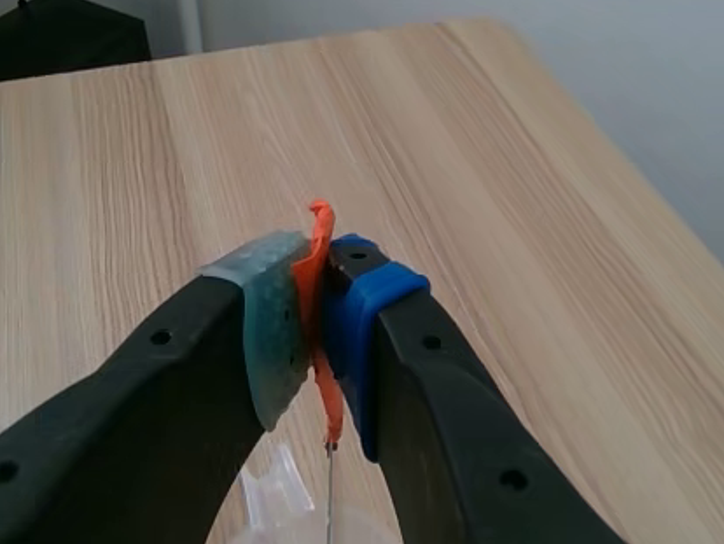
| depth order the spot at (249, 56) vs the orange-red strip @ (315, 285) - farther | the spot at (249, 56) |
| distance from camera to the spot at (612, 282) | 525 millimeters |
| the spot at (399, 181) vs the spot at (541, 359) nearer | the spot at (541, 359) |
